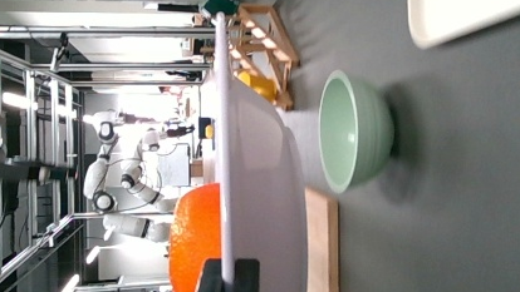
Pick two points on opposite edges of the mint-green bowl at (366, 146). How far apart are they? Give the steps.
Actual size ≈ 11.4 cm
Edges: (356, 78), (356, 186)
Size in pixels = 186 - 78 = 108 px
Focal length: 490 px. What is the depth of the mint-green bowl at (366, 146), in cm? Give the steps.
Depth = focal length * actual size / size in pixels = 490 * 11.4 / 108 = 51.7 cm
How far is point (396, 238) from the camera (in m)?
0.526
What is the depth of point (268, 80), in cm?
100.7
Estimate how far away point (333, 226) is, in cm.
71.3
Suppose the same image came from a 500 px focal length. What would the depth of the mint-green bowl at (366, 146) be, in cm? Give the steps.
Depth = focal length * actual size / size in pixels = 500 * 11.4 / 108 = 52.8 cm
